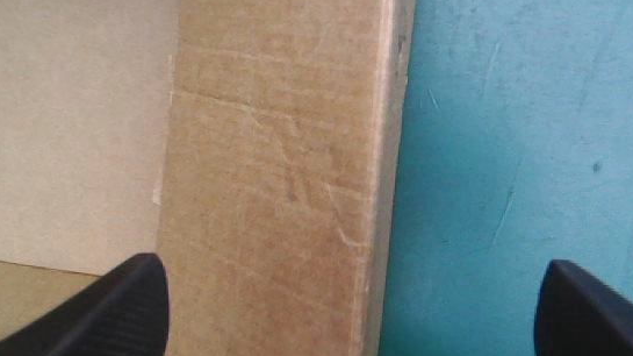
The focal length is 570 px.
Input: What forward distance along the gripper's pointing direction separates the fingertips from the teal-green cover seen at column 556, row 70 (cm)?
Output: 14.1 centimetres.
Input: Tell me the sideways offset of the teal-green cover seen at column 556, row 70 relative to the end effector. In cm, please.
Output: 8.9 centimetres right.
